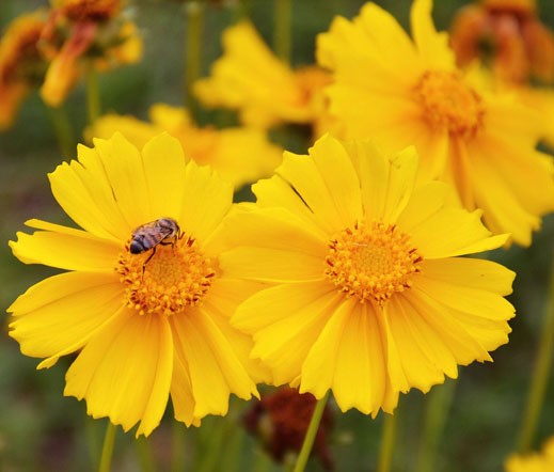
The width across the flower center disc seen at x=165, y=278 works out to 0.017 m.
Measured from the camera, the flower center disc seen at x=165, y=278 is 0.285 m away.
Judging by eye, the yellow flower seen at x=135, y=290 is 0.282 m from the camera.
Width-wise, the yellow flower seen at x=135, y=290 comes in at 0.053 m.
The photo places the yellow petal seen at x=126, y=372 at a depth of 0.278 m.
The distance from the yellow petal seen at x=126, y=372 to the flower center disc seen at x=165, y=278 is 0.020 m.
